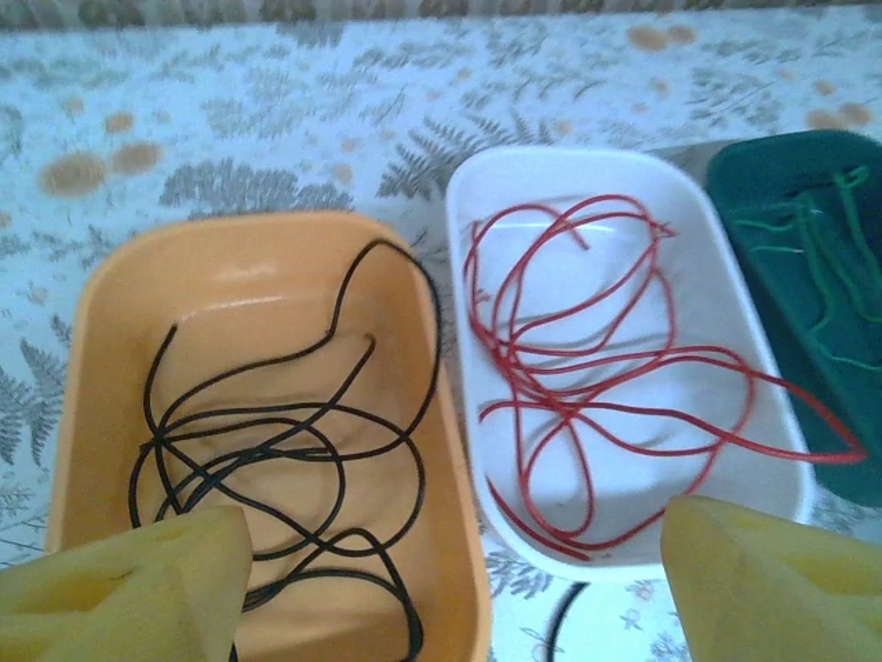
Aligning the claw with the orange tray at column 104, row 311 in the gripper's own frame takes 16.6 cm to the left and 3.0 cm down.
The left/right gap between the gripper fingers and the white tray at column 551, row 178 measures 6.6 cm to the right.
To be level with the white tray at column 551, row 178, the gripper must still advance 28.8 cm.
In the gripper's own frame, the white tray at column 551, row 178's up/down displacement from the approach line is 0.9 cm up.
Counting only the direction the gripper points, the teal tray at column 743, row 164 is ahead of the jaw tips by 30.9 cm.
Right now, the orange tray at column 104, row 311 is 23.4 cm from the gripper tips.
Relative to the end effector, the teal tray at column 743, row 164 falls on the right.
